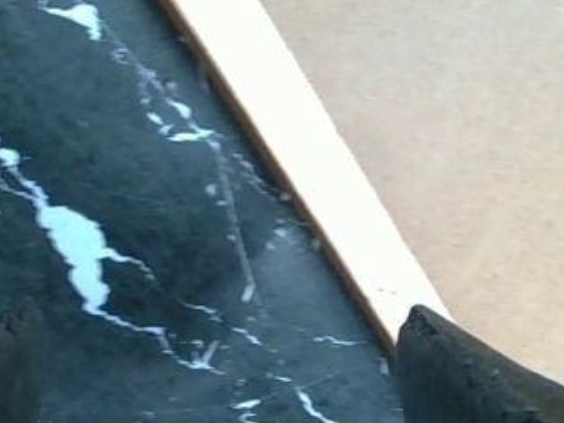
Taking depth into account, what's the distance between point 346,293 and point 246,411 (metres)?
0.040 m

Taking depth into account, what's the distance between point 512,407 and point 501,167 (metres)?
0.108 m

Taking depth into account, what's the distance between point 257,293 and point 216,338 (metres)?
0.015 m

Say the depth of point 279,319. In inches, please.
7.8 in

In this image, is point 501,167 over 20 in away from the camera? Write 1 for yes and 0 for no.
0

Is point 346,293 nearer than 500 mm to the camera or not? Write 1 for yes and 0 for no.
1

